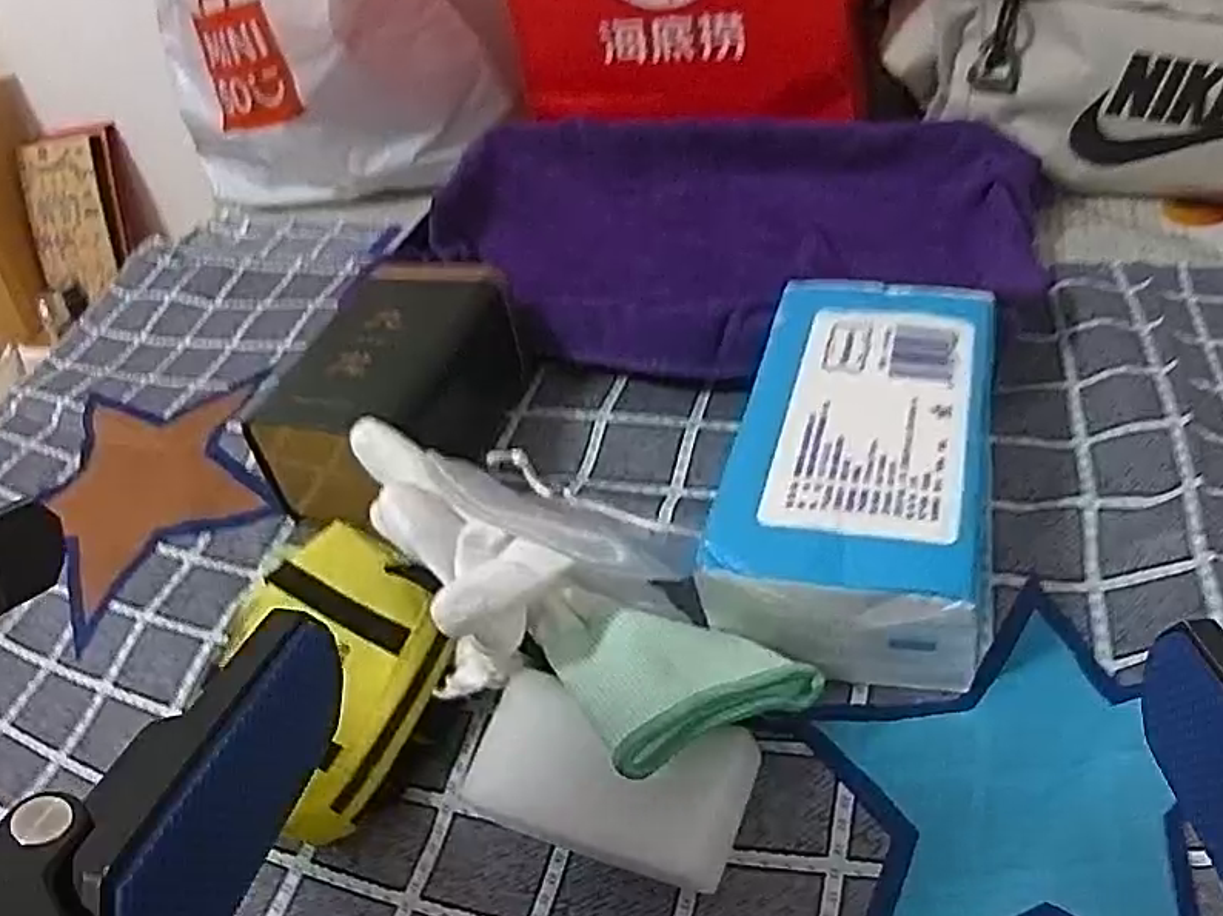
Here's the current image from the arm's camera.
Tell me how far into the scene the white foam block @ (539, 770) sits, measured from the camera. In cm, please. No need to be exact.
26 centimetres
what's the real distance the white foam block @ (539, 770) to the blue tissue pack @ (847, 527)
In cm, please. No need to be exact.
12 centimetres
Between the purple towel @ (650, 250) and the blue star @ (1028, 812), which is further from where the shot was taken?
The purple towel
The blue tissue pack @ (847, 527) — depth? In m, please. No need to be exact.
0.29 metres
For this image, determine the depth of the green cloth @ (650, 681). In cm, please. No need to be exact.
26 centimetres
